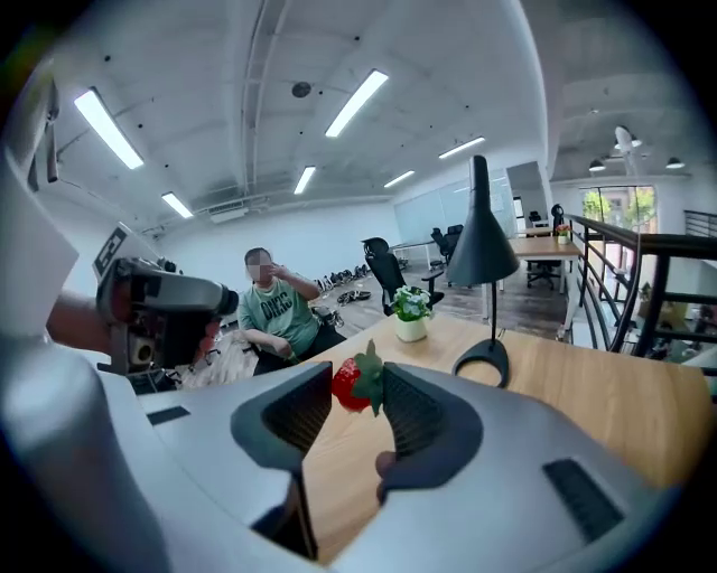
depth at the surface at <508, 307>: 1.71 meters.
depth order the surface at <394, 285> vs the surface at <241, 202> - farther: The surface at <241, 202>.
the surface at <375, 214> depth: 6.11 meters.
